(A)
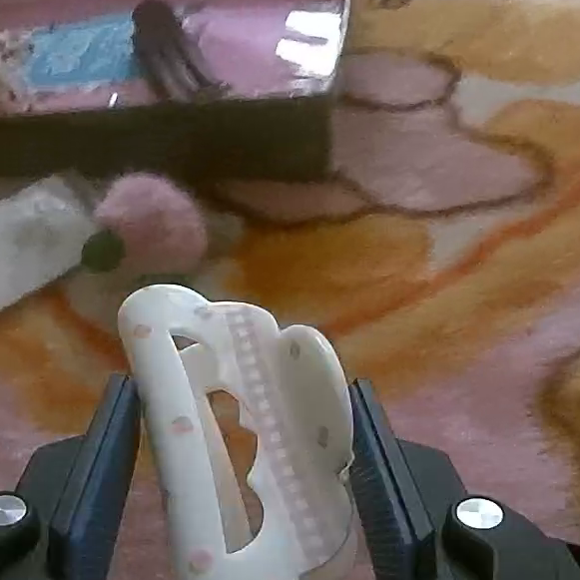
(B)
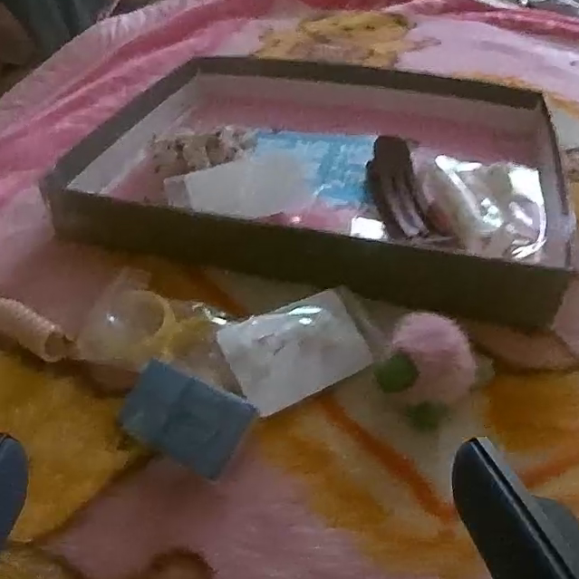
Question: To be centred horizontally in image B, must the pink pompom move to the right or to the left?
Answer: Left

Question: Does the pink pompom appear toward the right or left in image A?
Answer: Left

